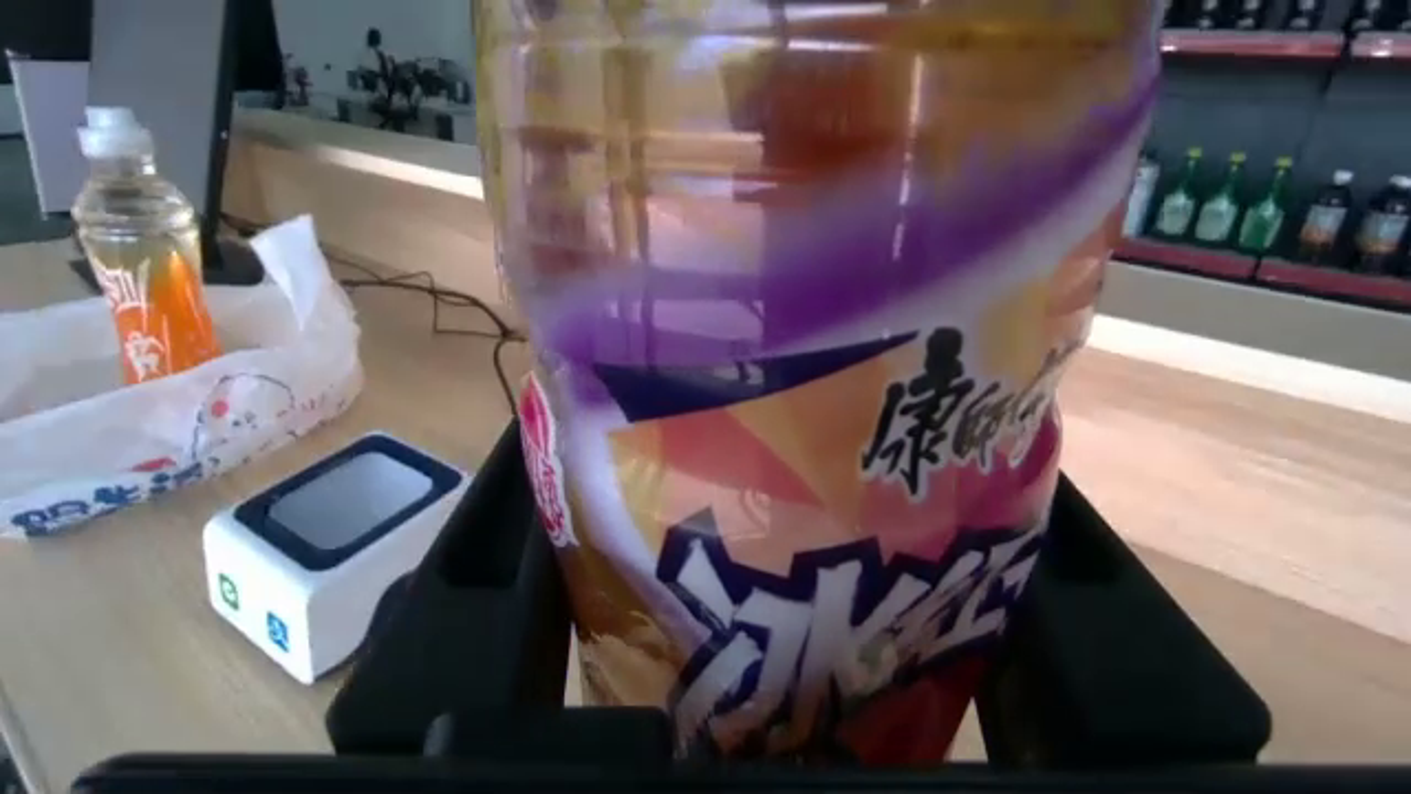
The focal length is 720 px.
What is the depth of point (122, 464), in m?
0.428
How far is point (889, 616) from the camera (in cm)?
7.2
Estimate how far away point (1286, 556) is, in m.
0.409
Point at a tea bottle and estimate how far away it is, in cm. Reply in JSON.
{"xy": [814, 378], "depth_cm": 6.0}
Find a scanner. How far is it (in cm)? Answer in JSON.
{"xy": [345, 548], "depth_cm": 33.5}
